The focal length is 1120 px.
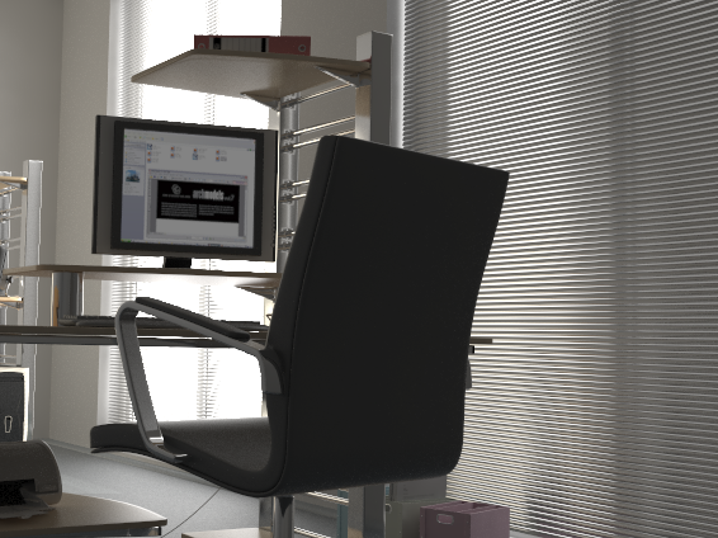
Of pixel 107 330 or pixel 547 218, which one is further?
pixel 547 218

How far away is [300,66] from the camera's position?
10.1 ft

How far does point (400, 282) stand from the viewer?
2003 millimetres

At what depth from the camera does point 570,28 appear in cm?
379

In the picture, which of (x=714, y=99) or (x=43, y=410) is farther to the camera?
(x=43, y=410)

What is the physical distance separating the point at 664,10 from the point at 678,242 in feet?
2.31

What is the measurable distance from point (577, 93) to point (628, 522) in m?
1.36

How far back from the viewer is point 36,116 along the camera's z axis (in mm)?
7313

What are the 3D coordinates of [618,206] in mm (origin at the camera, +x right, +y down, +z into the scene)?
(797, -194, 3581)

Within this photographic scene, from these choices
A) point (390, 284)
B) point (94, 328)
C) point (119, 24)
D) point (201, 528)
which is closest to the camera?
point (390, 284)

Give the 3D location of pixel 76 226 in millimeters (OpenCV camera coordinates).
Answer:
(-1804, -272, 7065)

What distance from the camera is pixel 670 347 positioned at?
340 cm

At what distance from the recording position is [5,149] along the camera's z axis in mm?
7179

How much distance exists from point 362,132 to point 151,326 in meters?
0.96

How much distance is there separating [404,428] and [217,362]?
3886 millimetres

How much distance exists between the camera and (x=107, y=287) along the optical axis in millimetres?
6711

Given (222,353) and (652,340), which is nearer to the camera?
(652,340)

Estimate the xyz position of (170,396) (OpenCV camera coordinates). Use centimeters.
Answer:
(-106, 72, 627)

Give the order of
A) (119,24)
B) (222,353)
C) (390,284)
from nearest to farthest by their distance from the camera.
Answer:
(390,284), (222,353), (119,24)

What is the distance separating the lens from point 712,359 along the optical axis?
329cm

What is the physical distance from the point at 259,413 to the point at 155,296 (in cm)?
112

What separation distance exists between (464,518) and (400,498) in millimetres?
294

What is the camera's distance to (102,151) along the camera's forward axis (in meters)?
2.97
